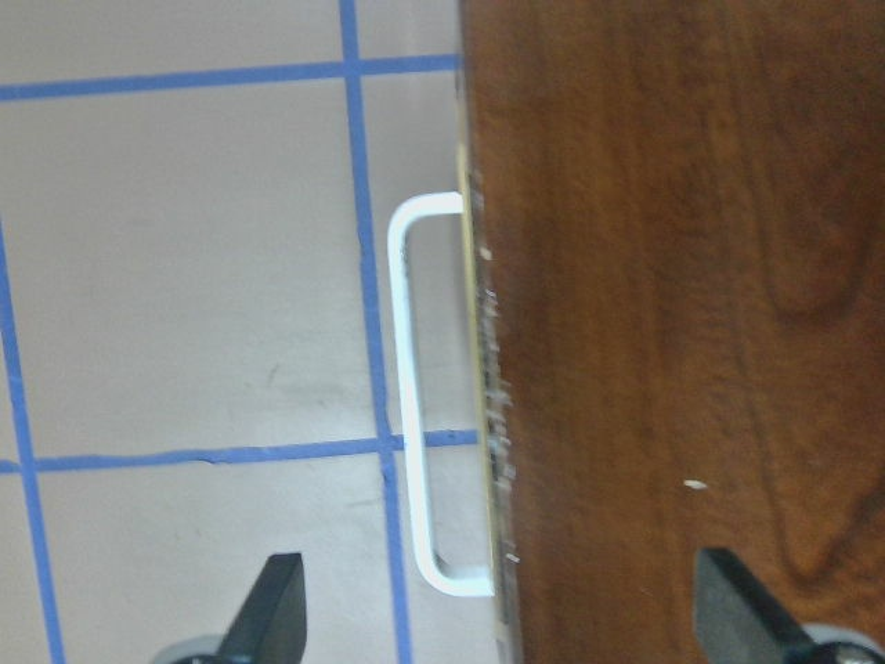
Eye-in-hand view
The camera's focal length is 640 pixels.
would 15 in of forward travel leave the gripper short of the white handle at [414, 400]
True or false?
False.
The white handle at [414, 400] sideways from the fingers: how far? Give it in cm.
3.5 cm left or so.
